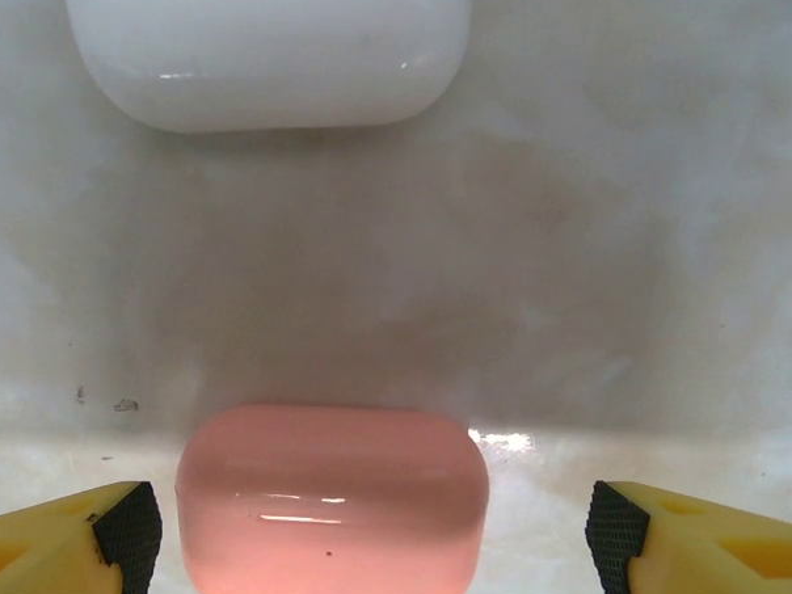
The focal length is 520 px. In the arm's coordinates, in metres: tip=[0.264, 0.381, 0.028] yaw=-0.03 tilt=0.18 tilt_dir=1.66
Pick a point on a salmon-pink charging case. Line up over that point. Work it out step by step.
Salmon-pink charging case: at (333, 510)
Where the gripper would land: (376, 507)
Error right in the picture ≈ -0.007 m
Error up in the picture ≈ 0.004 m
Picture right, in the arm's axes = (cos(yaw), sin(yaw)) = (cos(-0.03), sin(-0.03)) = (1.000, -0.030)
Picture up, in the arm's axes = (-sin(yaw), cos(yaw)) = (0.030, 1.000)
Move = error right × picture right + error up × picture up = -0.007 × (1.000, -0.030) + 0.004 × (0.030, 1.000) = (-0.007, 0.004) m
Target = tip + move = (0.264, 0.381) + (-0.007, 0.004) = (0.257, 0.385) m
Distance to move = √((-0.007)² + 0.004²) = 0.008 m
Lined up before the move (within 0.02 m)? 0.008 < 0.02, so yes
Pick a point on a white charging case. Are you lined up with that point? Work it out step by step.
White charging case: at (268, 58)
Where the gripper would land: (376, 507)
Error right in the picture ≈ -0.015 m
Error up in the picture ≈ 0.075 m
Picture right, in the arm's axes = (cos(yaw), sin(yaw)) = (cos(-0.03), sin(-0.03)) = (1.000, -0.030)
Picture up, in the arm's axes = (-sin(yaw), cos(yaw)) = (0.030, 1.000)
Move = error right × picture right + error up × picture up = -0.015 × (1.000, -0.030) + 0.075 × (0.030, 1.000) = (-0.013, 0.075) m
Target = tip + move = (0.264, 0.381) + (-0.013, 0.075) = (0.251, 0.456) m
Distance to move = √((-0.013)² + 0.075²) = 0.076 m
Lined up (within 0.02 m)? 0.076 ≥ 0.02, so no
